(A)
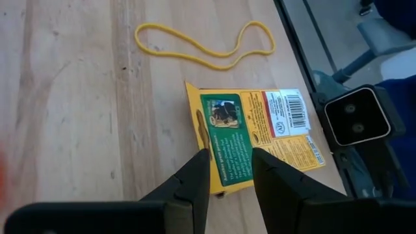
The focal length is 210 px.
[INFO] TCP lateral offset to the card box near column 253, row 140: Right: 2.0 cm.
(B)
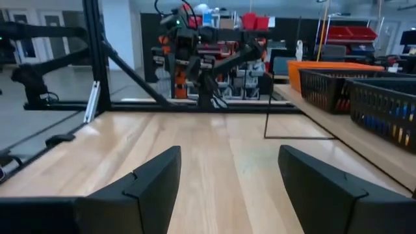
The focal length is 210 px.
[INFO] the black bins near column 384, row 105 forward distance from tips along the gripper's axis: 10.8 cm.
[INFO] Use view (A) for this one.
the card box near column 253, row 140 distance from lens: 14.8 cm.
